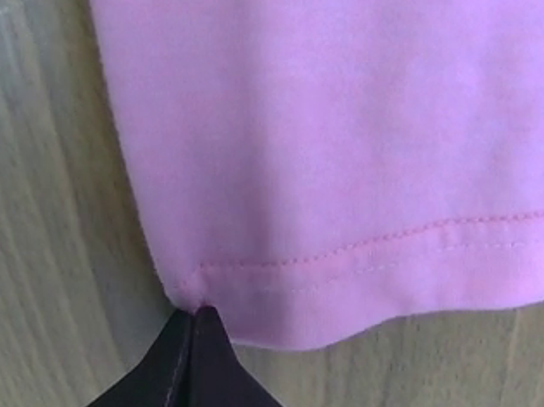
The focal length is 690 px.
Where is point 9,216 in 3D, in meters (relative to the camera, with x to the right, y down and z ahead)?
(-0.051, 0.003, 0.129)

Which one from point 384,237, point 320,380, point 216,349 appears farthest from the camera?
point 320,380

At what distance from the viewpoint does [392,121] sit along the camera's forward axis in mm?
130

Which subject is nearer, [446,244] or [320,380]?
[446,244]

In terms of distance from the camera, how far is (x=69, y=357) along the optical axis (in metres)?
0.151

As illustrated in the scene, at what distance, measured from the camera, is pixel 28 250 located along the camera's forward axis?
0.439 feet

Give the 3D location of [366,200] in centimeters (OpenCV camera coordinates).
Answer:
(1.9, 0.0, 13.8)

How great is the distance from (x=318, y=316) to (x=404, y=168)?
0.037m

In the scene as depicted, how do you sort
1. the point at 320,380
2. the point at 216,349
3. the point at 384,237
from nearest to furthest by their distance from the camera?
the point at 216,349 → the point at 384,237 → the point at 320,380

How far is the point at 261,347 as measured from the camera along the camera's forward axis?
16.0 centimetres

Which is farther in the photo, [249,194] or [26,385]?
[26,385]

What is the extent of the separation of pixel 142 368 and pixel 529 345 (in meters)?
0.110

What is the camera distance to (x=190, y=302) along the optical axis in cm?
14.3

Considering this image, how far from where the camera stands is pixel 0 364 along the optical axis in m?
0.149

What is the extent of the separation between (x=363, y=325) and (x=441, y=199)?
0.111 feet

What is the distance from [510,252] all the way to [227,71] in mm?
75

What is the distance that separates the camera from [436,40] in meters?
0.122

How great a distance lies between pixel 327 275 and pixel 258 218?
21 mm

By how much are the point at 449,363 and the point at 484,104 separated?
0.239 ft

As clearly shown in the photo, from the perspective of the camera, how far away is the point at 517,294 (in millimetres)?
156

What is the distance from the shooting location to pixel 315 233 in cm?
13.9

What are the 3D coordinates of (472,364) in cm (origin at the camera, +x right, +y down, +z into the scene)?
(5.1, 4.1, 17.5)
